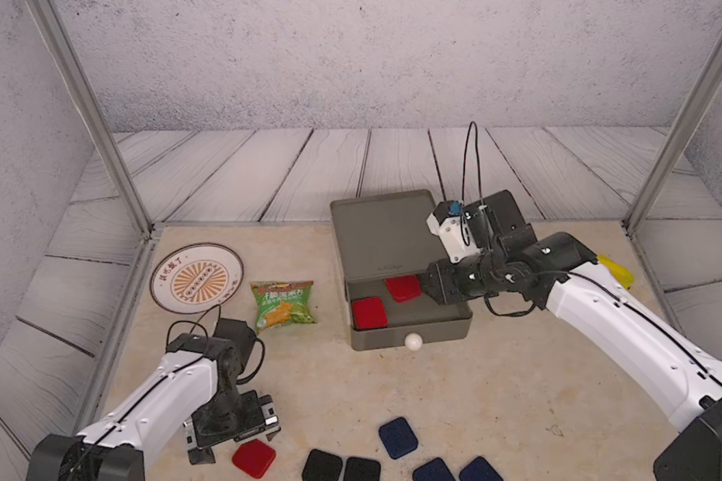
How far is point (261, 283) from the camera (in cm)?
109.0
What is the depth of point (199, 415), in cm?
78.1
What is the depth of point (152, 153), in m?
1.123
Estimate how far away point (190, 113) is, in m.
1.051
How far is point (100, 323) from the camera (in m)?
1.083
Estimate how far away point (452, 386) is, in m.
0.974
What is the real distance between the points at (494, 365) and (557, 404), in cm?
12.9
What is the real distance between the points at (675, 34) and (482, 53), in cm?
34.4
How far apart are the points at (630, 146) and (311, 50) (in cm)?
70.6
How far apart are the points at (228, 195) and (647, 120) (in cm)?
92.4
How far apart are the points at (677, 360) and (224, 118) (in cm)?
90.8
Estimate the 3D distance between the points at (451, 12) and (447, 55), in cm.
7.9
